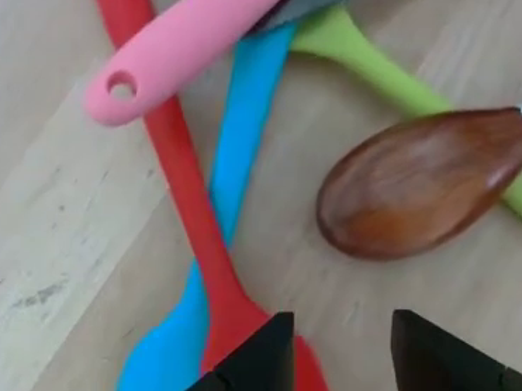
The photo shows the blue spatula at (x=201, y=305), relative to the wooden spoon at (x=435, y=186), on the left.
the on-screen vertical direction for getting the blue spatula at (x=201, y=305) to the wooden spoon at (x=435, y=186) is up
